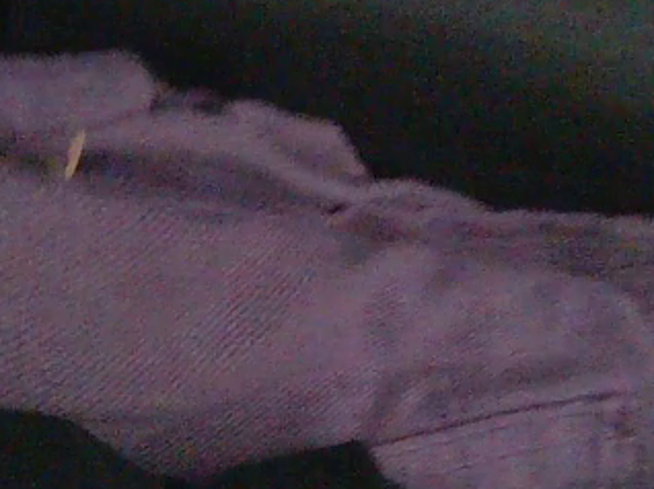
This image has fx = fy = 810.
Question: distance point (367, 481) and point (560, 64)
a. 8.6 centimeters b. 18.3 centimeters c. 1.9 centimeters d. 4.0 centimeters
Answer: a

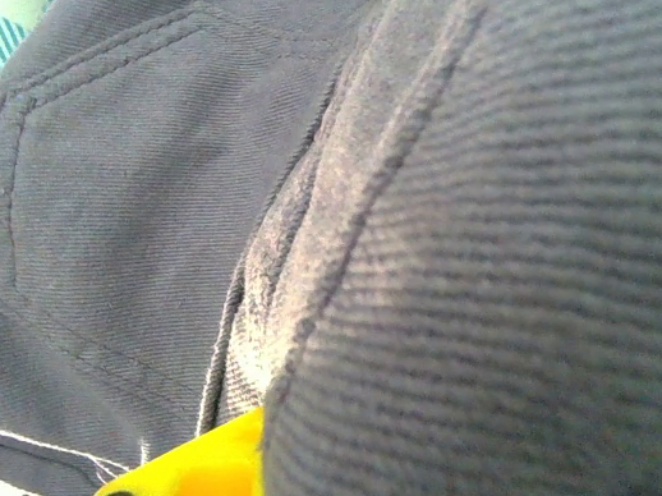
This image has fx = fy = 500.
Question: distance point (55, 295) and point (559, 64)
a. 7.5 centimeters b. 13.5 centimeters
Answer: b

